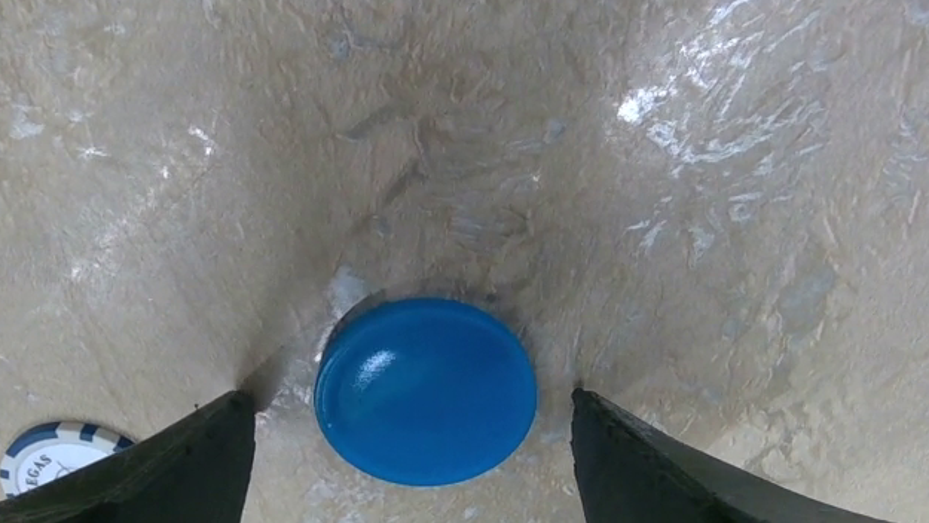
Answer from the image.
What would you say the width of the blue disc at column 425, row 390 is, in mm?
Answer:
49
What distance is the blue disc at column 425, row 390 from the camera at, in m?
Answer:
0.14
